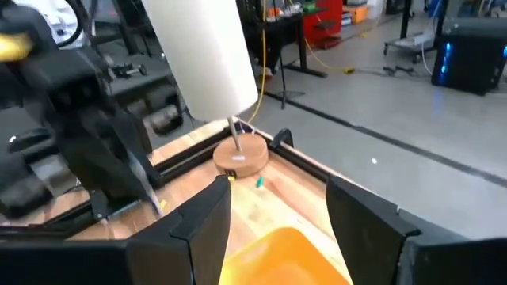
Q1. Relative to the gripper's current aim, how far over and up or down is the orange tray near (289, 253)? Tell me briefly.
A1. Approximately 3.8 centimeters to the right and 25.2 centimeters down.

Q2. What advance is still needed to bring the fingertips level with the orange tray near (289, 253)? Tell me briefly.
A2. 22.3 centimeters ahead.

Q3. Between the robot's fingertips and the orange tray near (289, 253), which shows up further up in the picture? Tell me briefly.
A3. The robot's fingertips are further up in the picture.

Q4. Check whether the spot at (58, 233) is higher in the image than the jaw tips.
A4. No.

